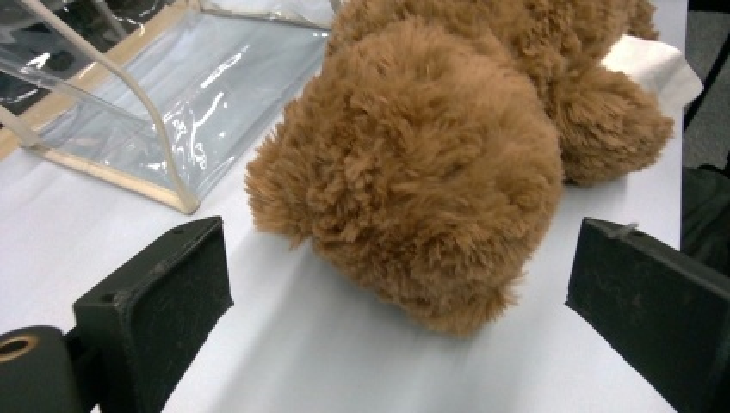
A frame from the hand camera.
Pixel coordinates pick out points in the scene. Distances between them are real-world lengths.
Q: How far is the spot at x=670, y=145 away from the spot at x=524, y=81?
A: 0.174m.
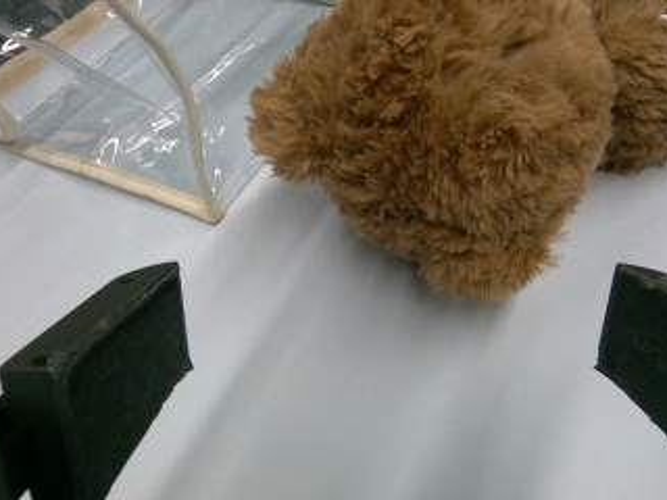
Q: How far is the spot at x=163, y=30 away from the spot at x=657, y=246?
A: 0.413m.
